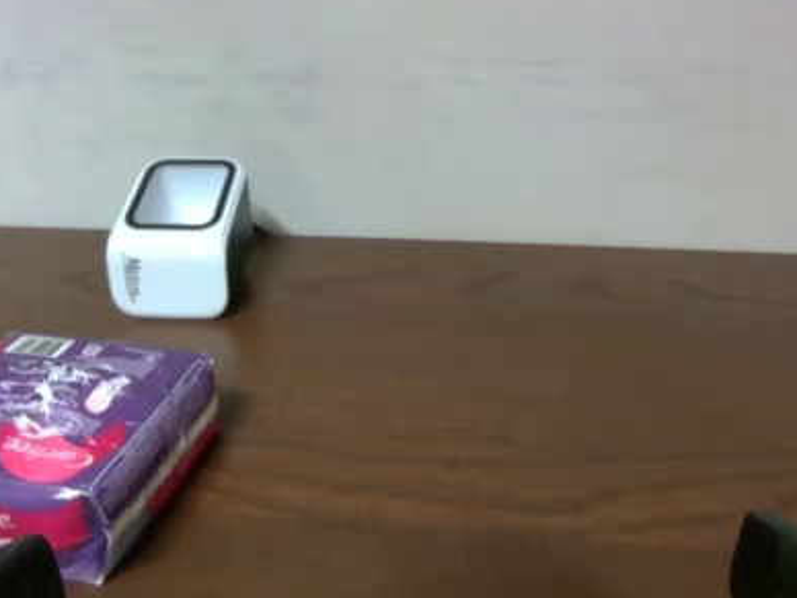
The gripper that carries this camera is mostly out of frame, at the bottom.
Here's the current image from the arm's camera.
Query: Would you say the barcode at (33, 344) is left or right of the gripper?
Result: left
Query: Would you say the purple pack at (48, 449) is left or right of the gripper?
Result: left
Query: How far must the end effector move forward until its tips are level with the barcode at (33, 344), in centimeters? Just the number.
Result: 24.6
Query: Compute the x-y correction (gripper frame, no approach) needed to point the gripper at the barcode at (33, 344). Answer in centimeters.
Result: left: 18.6; down: 7.6
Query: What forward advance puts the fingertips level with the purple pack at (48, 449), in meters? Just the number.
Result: 0.163
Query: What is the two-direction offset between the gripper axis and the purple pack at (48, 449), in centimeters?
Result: left: 14.2; down: 8.6
